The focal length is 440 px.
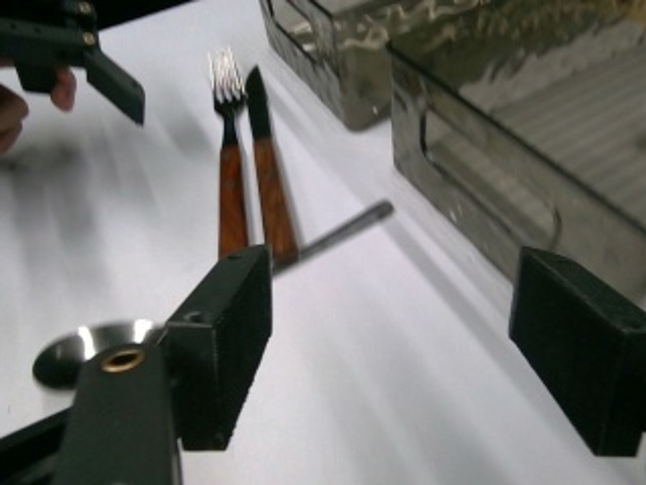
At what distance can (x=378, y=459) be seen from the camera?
0.166 m

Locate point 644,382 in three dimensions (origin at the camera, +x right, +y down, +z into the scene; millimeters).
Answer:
(50, 22, 65)

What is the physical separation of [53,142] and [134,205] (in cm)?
11.3

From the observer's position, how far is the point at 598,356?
0.070 meters

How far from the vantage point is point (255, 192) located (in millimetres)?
267

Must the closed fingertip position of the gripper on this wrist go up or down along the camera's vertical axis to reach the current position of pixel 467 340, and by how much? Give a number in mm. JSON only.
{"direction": "down", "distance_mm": 36}

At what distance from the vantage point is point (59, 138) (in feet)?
1.114

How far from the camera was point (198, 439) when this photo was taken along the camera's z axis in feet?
0.241

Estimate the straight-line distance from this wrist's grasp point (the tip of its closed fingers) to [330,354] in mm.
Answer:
96

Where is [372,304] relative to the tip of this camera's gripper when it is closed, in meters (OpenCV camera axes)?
(0.008, 0.023, 0.096)

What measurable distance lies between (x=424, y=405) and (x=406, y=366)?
1.8 centimetres

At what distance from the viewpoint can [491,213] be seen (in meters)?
0.190

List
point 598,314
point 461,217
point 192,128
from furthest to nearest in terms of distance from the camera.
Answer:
point 192,128 → point 461,217 → point 598,314

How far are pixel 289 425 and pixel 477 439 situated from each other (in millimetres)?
74

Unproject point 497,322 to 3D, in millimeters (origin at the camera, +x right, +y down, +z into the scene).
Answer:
(78, 36, 191)

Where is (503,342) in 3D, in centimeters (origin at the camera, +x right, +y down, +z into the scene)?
(7.8, 4.3, 18.5)

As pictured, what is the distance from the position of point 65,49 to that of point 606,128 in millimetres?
312

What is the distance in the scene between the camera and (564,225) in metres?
0.151

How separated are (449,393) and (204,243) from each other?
0.151m

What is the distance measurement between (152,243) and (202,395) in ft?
0.662

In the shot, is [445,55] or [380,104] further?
[380,104]

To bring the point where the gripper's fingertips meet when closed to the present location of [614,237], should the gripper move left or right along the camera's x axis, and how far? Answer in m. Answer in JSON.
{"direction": "right", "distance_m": 0.077}

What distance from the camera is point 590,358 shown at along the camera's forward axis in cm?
7.2

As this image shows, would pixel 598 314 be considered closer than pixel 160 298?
Yes

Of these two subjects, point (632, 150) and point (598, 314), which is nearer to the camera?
point (598, 314)

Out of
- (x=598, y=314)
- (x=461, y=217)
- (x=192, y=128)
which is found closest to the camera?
(x=598, y=314)

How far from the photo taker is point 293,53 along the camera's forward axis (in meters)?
0.322
